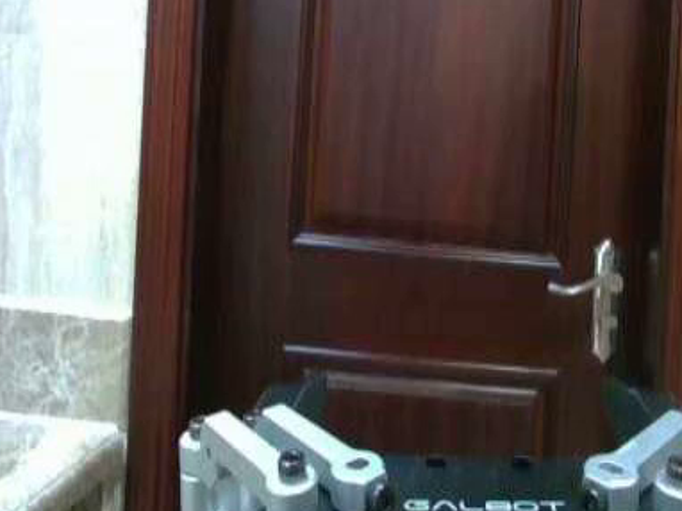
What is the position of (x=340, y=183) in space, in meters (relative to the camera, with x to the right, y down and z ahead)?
(0.003, -0.086, 0.911)

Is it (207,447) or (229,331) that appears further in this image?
(229,331)

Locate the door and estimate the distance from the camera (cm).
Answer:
[447,84], 88.2 cm

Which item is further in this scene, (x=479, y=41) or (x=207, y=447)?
(x=479, y=41)

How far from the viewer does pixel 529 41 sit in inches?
33.87

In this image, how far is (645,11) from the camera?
2.703 ft

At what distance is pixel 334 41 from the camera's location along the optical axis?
2.971ft

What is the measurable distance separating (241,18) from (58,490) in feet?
1.72

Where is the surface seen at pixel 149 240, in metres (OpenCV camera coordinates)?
(-0.251, -0.018, 0.833)

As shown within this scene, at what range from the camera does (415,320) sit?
0.89 m

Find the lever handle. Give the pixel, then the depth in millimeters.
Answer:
(598, 295), 834 millimeters

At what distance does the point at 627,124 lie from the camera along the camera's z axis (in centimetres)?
83.9

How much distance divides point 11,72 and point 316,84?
41.7 cm

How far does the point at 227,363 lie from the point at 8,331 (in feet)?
0.93

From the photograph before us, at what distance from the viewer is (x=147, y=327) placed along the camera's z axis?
0.84 m

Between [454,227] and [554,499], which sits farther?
[454,227]

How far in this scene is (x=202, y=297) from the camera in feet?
2.90

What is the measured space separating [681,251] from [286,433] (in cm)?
75.6

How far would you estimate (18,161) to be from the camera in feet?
2.88
